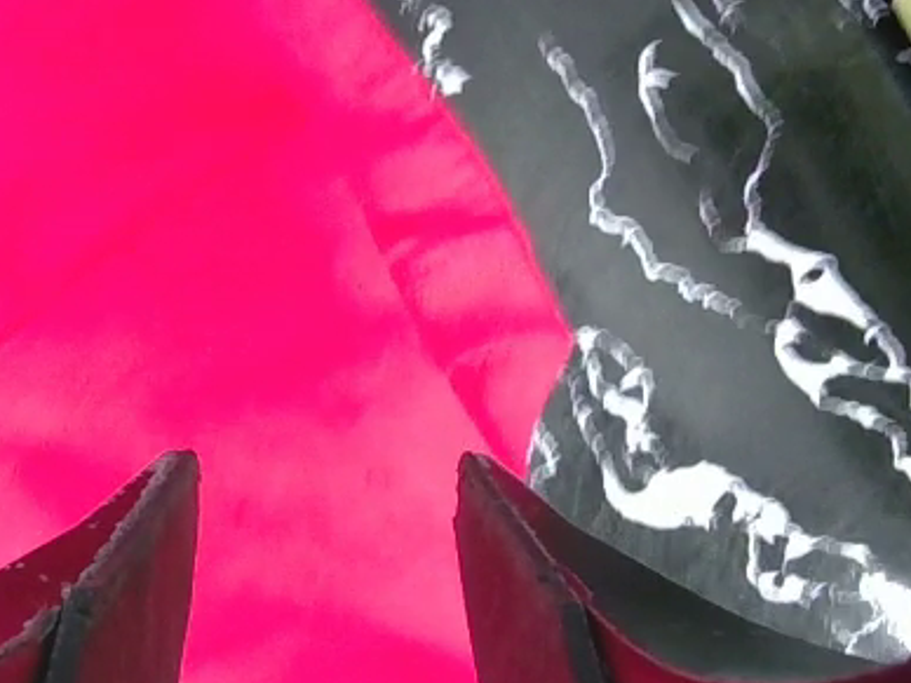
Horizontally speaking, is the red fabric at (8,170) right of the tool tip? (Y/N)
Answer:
N.
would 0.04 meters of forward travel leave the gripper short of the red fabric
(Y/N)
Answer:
Y.
